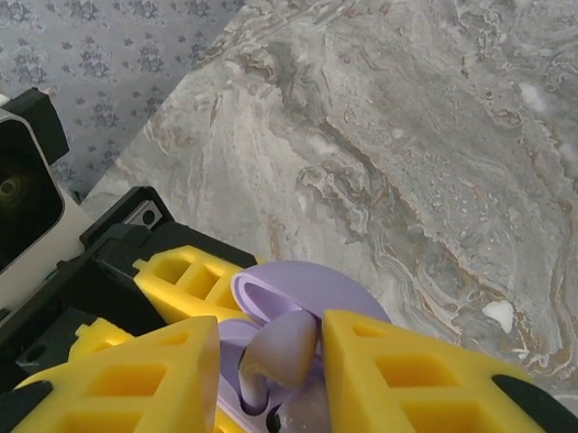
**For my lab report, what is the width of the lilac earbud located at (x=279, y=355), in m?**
Probably around 0.013 meters.

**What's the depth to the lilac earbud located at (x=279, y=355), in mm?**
About 85 millimeters from the camera.

